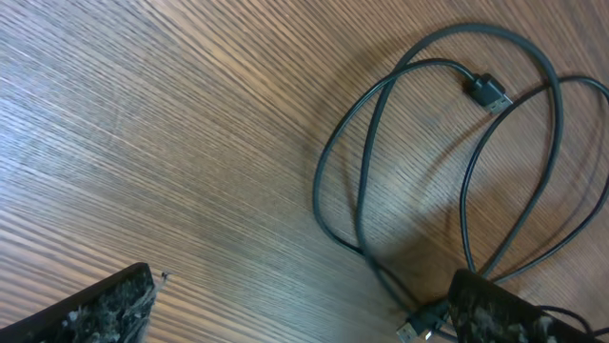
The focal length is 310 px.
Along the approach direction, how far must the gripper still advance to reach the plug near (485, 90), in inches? 4.2 in or so.
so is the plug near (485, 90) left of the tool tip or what no
